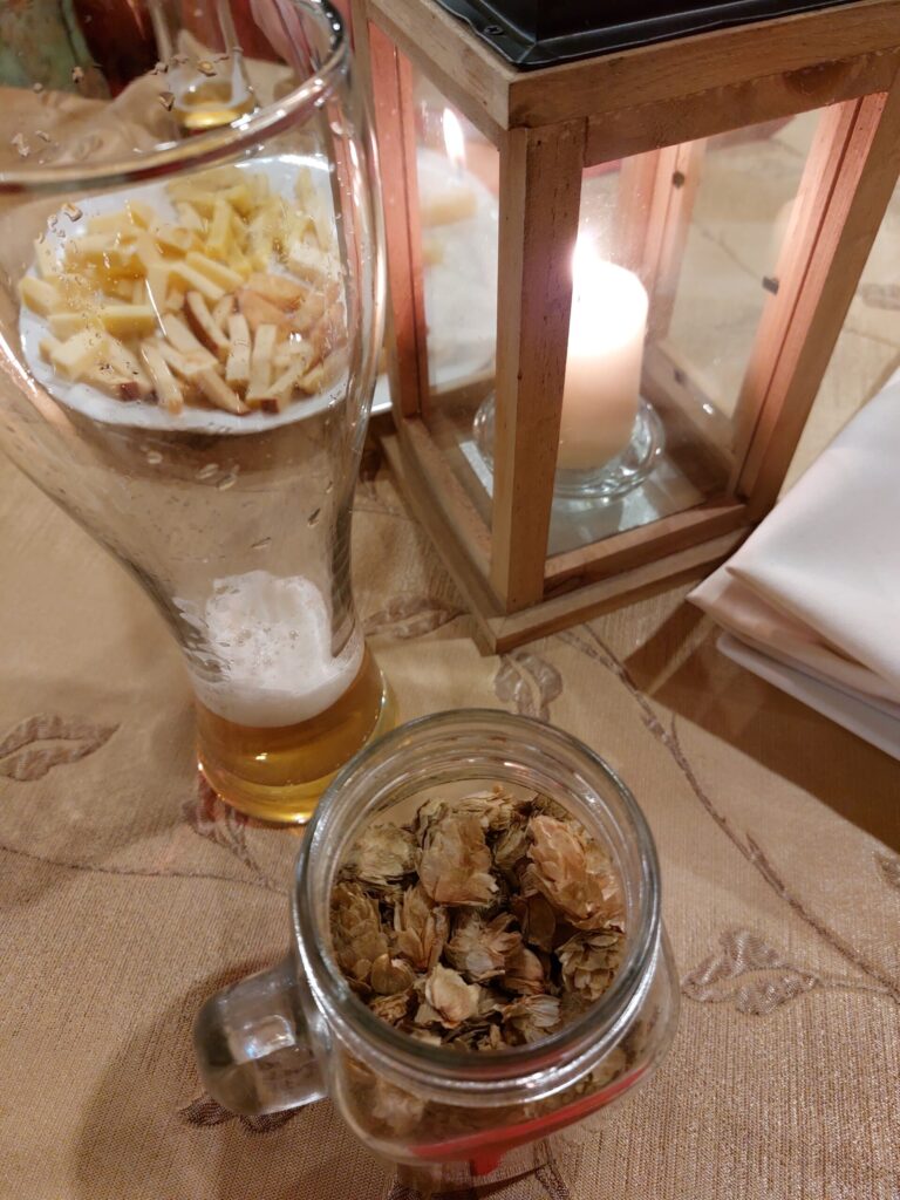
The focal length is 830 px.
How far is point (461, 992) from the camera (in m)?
0.167
